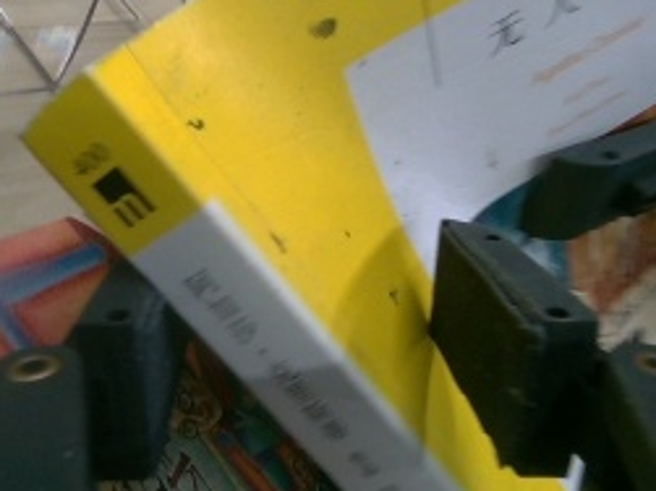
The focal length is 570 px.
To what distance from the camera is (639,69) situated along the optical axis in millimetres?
158

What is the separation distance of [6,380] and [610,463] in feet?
0.230

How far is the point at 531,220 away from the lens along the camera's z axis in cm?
16.6

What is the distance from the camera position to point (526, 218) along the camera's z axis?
0.166 m

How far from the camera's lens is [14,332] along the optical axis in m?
0.116

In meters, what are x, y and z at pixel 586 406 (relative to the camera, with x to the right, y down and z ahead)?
(0.032, 0.020, 0.076)

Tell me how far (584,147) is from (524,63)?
3.3 centimetres

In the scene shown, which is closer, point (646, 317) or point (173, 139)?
point (173, 139)

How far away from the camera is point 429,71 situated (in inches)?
5.02

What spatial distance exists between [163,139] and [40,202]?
0.507 feet

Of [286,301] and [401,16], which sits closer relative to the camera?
[286,301]

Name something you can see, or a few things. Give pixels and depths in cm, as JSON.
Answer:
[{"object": "book", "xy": [280, 113], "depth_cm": 10.4}]

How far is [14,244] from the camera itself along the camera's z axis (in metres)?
0.129

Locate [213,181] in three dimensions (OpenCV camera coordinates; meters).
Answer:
(-0.018, -0.010, 0.085)

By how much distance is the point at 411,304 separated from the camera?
0.108 metres

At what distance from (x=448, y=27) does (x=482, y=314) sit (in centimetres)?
6.9

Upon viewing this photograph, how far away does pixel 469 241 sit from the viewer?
0.096 m
